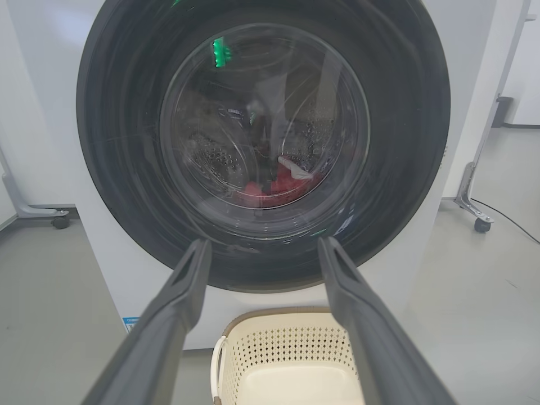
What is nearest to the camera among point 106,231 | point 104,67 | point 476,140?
point 104,67

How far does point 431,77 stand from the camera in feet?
1.066

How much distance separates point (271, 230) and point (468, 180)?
1005 mm

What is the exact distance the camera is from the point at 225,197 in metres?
0.438

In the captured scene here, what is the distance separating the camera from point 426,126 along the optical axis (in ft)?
1.141

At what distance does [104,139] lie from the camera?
334 mm

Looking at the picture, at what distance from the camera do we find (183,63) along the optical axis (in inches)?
13.49

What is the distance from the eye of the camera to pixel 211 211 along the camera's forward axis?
43.4cm

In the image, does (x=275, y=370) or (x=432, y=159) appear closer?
(x=432, y=159)

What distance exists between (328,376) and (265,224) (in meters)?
0.318

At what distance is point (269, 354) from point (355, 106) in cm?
46.4

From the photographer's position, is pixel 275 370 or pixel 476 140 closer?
pixel 275 370

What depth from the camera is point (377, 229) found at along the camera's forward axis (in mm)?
397

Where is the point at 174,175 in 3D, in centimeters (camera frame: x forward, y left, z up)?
(40.3, 14.2, 3.9)

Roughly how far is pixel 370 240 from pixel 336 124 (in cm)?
17.9

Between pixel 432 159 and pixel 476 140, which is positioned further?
pixel 476 140

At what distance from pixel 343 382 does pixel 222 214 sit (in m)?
0.366

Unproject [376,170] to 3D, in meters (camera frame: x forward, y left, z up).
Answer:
(0.391, -0.149, 0.045)

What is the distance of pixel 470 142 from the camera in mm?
1012

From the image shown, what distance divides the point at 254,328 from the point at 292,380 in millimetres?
120

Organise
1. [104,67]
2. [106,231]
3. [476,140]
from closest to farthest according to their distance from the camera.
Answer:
[104,67]
[106,231]
[476,140]

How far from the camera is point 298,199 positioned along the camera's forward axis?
44.6 centimetres

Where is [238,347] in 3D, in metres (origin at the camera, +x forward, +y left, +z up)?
(0.494, 0.059, -0.270)
